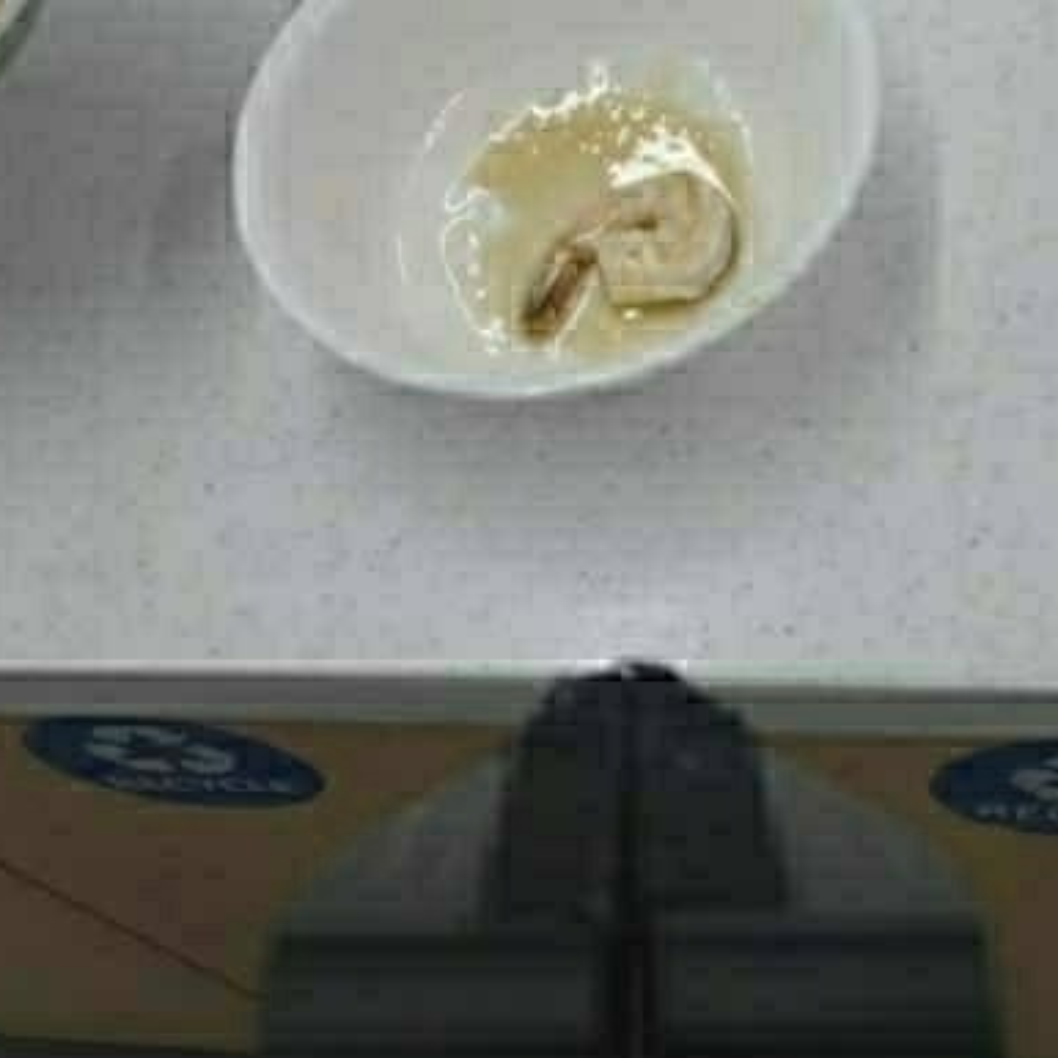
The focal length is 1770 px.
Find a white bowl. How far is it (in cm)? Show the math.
Position in the image: (375, 108)
Edge pixels: (237, 199), (856, 199)
Size in the image = 856 − 237 = 619 px
Physical size ≈ 14.2 cm
Distance = focal length × physical size ÷ size in the image = 1770 × 14.2 ÷ 619 = 40.6 cm
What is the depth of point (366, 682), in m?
0.41
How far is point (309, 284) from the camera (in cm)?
40.3
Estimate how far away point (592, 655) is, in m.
0.40
